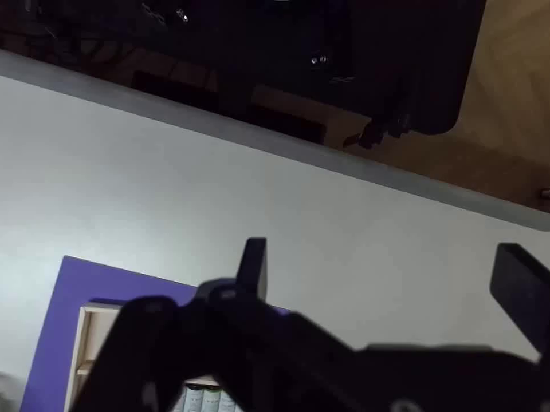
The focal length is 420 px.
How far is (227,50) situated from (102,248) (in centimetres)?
32.8

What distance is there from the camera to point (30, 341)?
59.5 cm

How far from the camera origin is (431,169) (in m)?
1.450

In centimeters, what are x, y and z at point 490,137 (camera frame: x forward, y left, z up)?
(147.3, -78.1, 24.8)

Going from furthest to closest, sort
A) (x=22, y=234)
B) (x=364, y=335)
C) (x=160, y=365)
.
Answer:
(x=364, y=335), (x=22, y=234), (x=160, y=365)

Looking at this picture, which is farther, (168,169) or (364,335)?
(364,335)

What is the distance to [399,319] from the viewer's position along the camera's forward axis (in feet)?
2.178

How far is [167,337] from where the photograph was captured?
3.90 inches

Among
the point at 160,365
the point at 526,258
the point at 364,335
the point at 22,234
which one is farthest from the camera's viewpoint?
the point at 364,335

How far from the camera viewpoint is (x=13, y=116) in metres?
0.580

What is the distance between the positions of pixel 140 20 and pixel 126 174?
209 millimetres

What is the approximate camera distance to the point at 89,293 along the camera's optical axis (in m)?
0.601

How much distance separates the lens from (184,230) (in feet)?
2.014

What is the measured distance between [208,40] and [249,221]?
0.262 metres

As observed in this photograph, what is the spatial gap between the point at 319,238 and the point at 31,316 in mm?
412

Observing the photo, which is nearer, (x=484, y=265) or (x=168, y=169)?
(x=168, y=169)

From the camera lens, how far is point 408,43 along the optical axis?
1.979ft

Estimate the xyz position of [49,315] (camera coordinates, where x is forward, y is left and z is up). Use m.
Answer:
(0.596, 0.306, -0.149)

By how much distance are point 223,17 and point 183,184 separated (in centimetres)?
23.9

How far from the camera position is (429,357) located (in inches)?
3.63

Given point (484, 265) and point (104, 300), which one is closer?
point (104, 300)

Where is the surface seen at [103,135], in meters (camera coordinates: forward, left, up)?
(0.595, 0.234, 0.097)

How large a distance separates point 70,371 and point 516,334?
2.277ft
